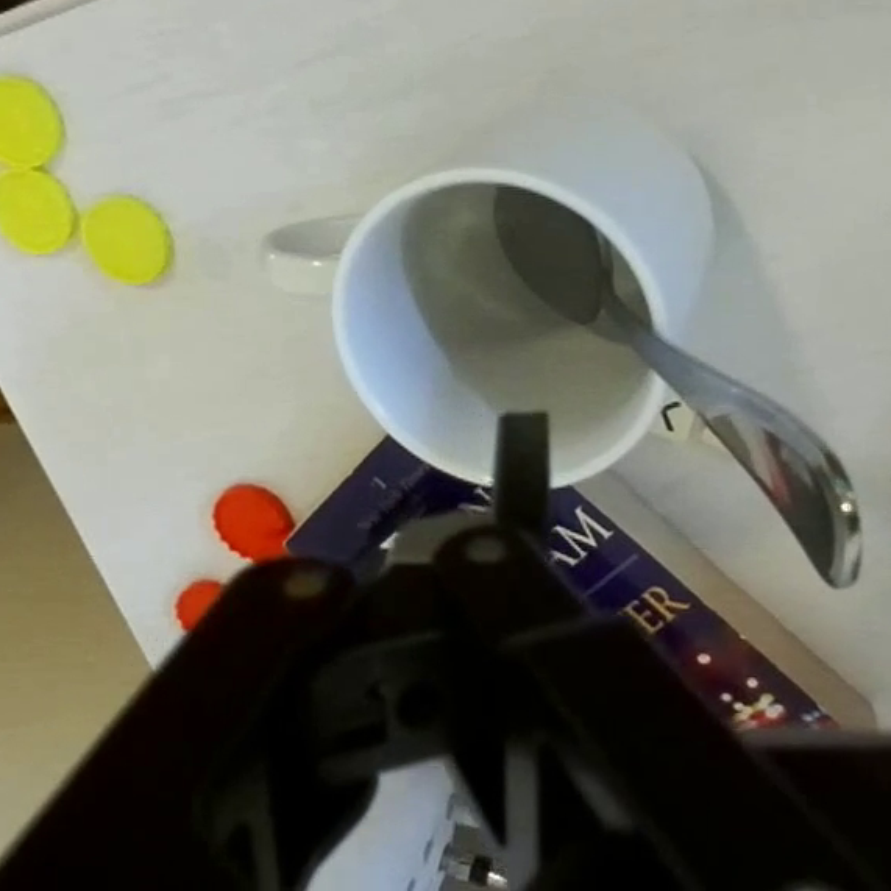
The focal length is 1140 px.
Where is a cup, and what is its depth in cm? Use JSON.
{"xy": [459, 354], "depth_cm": 30.8}
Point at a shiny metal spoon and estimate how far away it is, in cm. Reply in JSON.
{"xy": [556, 248], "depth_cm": 34.1}
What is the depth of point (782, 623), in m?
0.400
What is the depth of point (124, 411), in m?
0.444
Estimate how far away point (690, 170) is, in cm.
33.2
